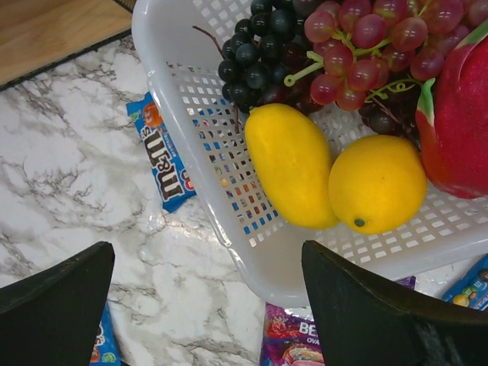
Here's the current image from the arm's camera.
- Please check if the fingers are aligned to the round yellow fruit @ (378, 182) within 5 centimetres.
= no
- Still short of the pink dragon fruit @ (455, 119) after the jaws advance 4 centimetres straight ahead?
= yes
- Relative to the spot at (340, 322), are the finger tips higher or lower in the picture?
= higher
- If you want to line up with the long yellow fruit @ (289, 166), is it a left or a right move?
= right
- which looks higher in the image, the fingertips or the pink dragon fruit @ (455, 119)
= the pink dragon fruit @ (455, 119)
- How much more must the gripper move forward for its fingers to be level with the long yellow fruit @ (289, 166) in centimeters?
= 11.3
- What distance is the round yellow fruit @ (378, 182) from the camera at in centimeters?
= 21.8
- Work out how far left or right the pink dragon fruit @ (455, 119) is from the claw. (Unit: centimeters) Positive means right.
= 14.0
